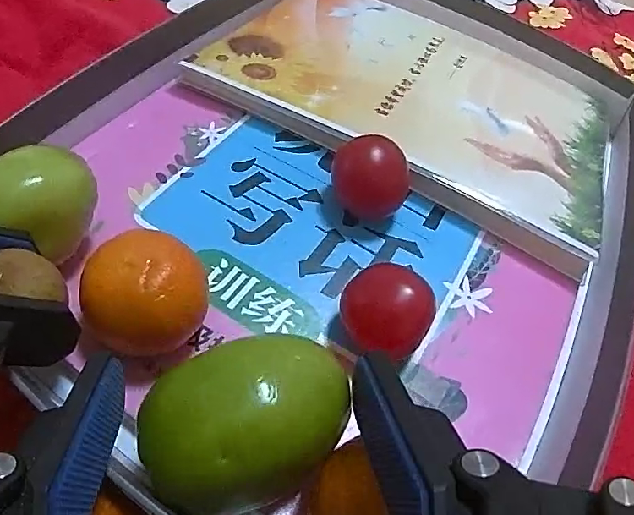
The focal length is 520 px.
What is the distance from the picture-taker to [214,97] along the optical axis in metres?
0.229

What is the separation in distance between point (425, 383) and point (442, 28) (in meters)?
0.220

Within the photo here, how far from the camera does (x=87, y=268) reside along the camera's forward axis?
138mm

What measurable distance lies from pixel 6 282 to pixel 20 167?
4.6cm

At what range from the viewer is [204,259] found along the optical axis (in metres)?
0.176

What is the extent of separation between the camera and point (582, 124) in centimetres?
25.0

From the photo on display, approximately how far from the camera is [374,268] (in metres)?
0.160

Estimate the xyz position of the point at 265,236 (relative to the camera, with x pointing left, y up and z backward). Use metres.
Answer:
(0.018, 0.008, -0.185)

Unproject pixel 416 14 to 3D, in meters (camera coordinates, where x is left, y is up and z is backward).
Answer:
(-0.065, 0.148, -0.292)

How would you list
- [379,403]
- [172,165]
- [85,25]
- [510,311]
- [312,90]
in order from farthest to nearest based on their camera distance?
[85,25], [312,90], [172,165], [510,311], [379,403]

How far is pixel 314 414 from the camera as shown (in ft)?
0.362

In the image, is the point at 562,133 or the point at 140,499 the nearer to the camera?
the point at 140,499

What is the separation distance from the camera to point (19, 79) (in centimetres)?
24.0

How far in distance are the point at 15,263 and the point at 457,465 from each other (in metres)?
0.115

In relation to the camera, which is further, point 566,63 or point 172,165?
point 566,63

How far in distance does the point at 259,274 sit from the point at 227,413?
0.248 feet

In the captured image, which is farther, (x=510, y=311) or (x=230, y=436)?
(x=510, y=311)

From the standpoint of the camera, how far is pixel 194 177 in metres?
0.199

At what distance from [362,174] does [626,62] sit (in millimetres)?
272

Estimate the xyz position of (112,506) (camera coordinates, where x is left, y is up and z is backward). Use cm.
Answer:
(4.7, -6.1, -10.7)

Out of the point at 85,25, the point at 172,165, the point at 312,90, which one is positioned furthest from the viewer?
the point at 85,25

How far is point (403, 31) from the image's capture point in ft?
0.910

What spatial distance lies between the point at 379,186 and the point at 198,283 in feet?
0.246
